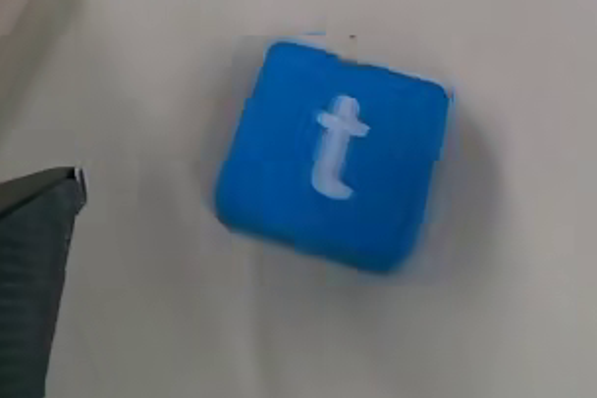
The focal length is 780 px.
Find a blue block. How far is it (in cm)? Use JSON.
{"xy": [336, 144], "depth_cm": 11.9}
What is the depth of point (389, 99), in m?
0.121
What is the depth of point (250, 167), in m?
0.118
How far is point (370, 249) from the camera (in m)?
0.114
